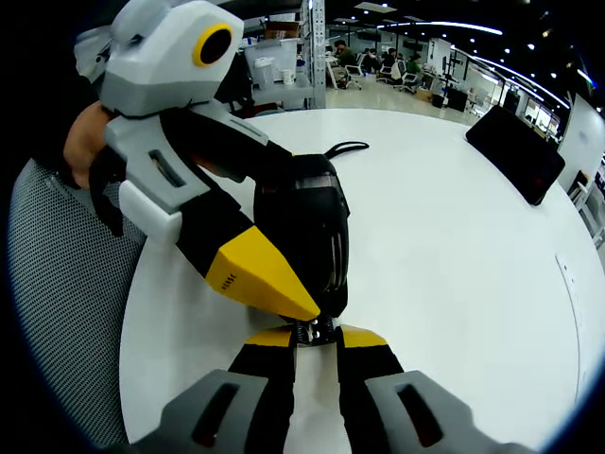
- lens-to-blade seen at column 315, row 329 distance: 112 millimeters
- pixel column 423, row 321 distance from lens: 120 millimeters
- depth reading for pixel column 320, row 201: 80 millimeters
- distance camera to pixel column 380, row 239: 167 millimeters
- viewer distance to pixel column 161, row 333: 116 millimeters
